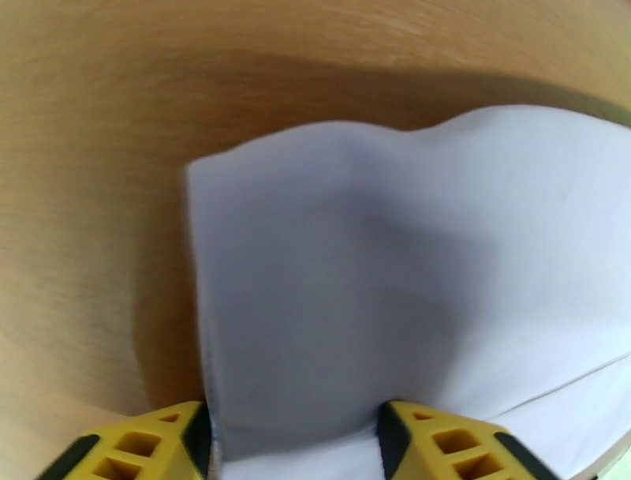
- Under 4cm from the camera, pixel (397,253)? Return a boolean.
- false
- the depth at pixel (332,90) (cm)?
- approximately 6.4cm
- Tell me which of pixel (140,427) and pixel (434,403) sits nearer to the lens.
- pixel (140,427)
